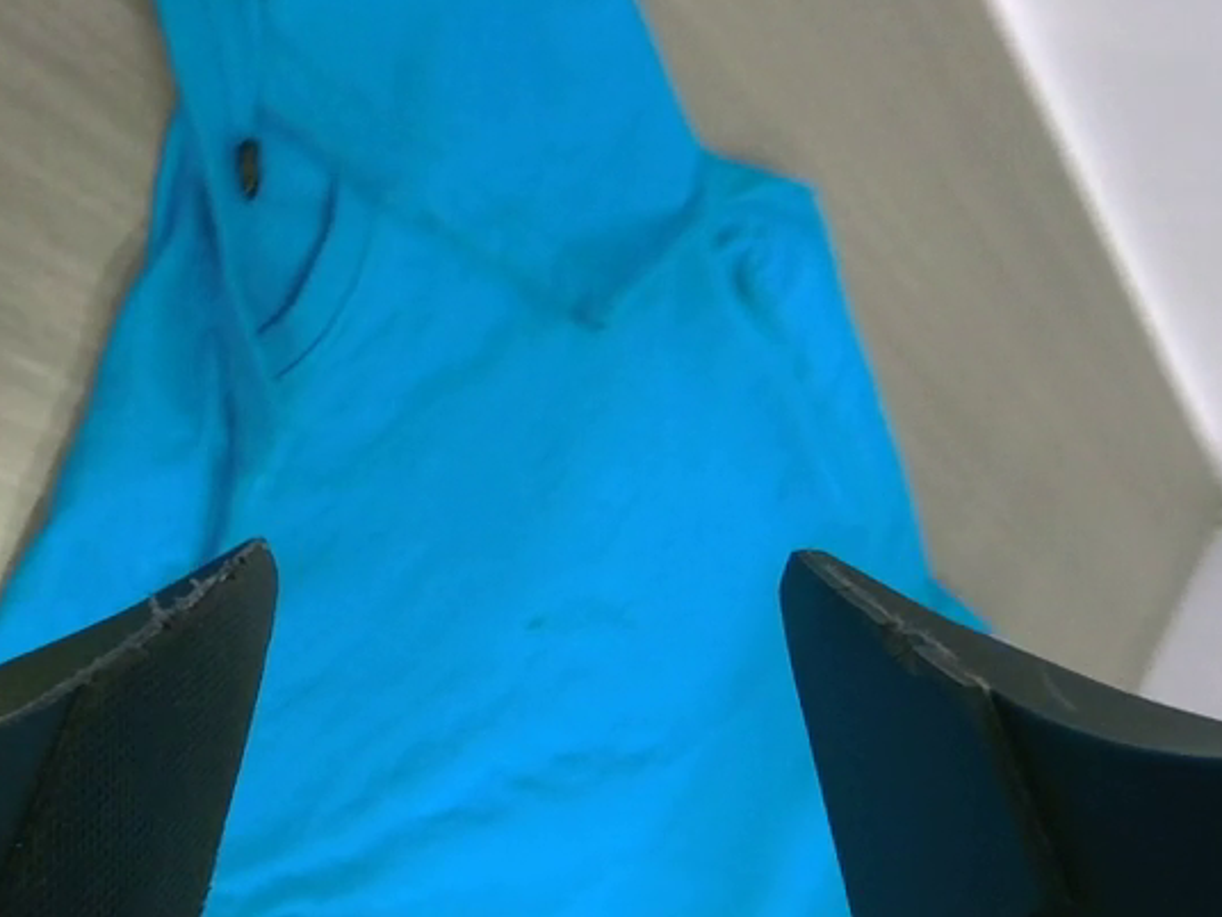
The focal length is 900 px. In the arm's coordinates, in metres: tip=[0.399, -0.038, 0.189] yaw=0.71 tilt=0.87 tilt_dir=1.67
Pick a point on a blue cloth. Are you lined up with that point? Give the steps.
Blue cloth: pixel (511, 354)
Going straight down, the gripper lands at: (236, 422)
Gap right in the image ≈ 0.104 m
Gap up in the image ≈ 0.018 m
Image right, in the arm's axes = (cos(yaw), sin(yaw)) = (cos(0.71), sin(0.71)) = (0.758, 0.652)
Image up, in the arm's axes = (-sin(yaw), cos(yaw)) = (-0.652, 0.758)
Move = gap right · image right + gap up · image up = 0.104 · (0.758, 0.652) + 0.018 · (-0.652, 0.758) = (0.067, 0.081) m
New position = tip + move = (0.399, -0.038) + (0.067, 0.081) = (0.466, 0.043) m
Length of the move = √(0.067² + 0.081²) = 0.105 m
Lined up (within 0.02 m)? 0.105 ≥ 0.02, so no
